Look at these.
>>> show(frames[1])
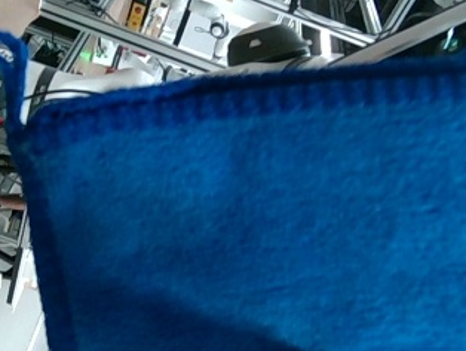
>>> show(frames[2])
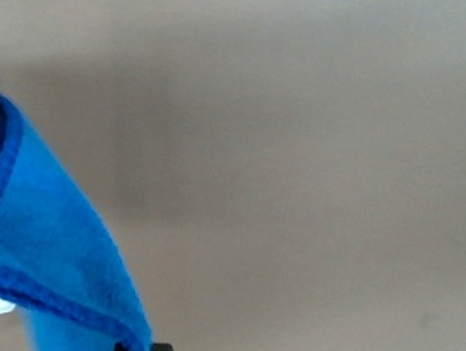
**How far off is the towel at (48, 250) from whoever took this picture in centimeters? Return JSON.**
{"result_cm": 13.6}

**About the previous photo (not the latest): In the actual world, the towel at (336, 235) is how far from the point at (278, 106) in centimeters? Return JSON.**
{"result_cm": 3.4}

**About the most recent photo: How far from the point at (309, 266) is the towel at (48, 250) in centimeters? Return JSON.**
{"result_cm": 49.8}

